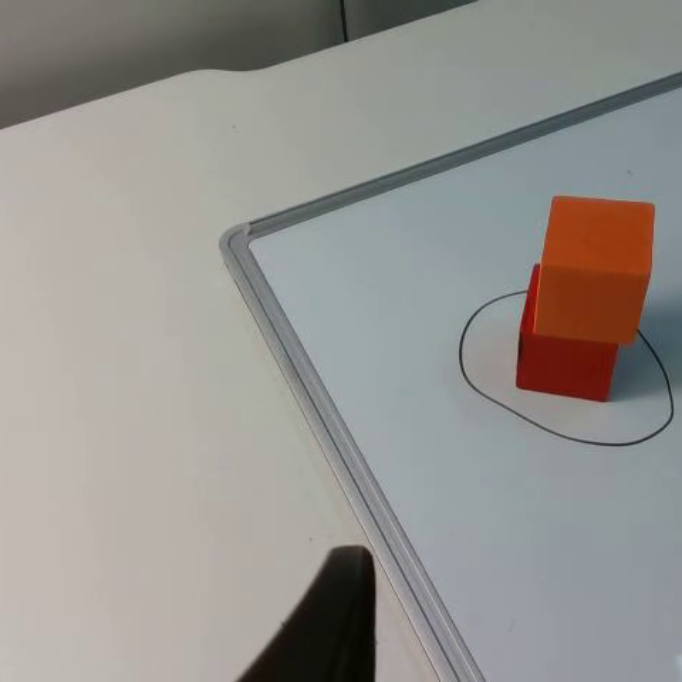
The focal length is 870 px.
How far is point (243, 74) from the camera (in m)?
0.728
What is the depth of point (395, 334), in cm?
51.1
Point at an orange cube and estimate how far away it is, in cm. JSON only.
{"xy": [597, 256], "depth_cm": 39.9}
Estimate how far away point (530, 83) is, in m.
0.691
